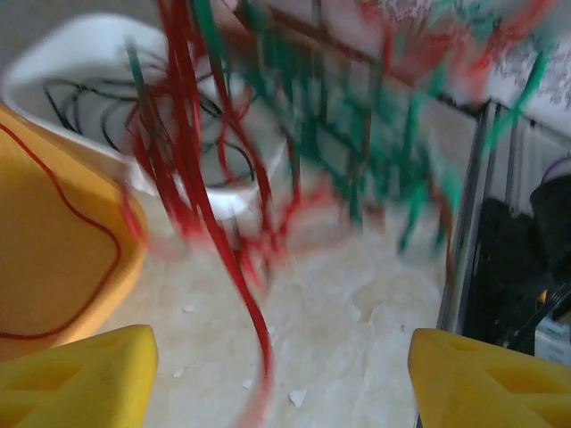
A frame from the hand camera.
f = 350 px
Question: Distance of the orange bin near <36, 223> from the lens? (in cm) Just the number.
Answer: 30.0

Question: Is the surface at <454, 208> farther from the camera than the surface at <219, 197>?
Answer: yes

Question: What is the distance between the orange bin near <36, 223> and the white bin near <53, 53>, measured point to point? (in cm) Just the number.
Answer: 16.5

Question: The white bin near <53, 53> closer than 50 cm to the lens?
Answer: yes

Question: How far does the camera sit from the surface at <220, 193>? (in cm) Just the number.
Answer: 28.4

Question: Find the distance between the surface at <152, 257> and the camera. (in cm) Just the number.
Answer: 31.3

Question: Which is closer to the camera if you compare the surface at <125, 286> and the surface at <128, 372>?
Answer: surface at <128, 372>

